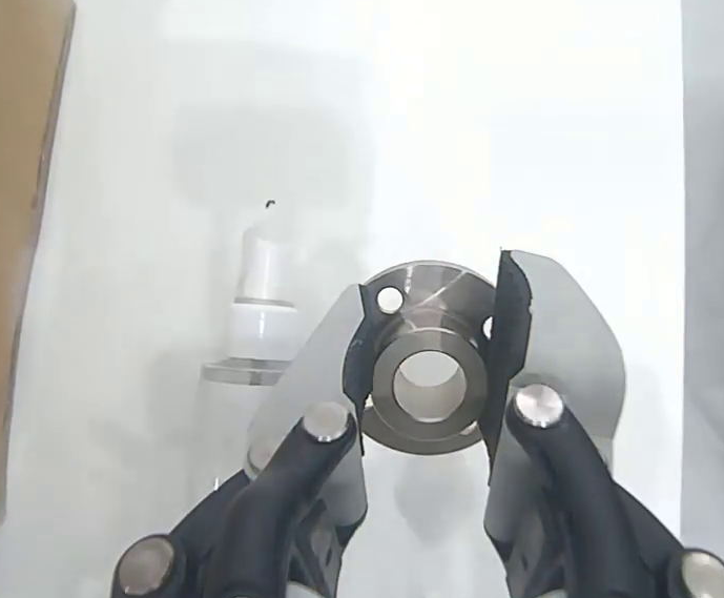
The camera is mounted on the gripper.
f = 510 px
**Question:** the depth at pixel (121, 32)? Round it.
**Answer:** The estimated depth of pixel (121, 32) from the camera is 9 inches.

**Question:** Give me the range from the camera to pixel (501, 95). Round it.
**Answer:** Pixel (501, 95) appears at a camera distance of 8 inches.

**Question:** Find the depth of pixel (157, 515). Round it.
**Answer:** The camera sees pixel (157, 515) at a depth of 8 inches.

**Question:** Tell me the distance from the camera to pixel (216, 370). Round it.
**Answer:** The camera's distance to pixel (216, 370) comes out to 8 inches.

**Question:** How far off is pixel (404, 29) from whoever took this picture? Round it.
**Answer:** In camera coordinates, pixel (404, 29) has a depth of 8 inches.

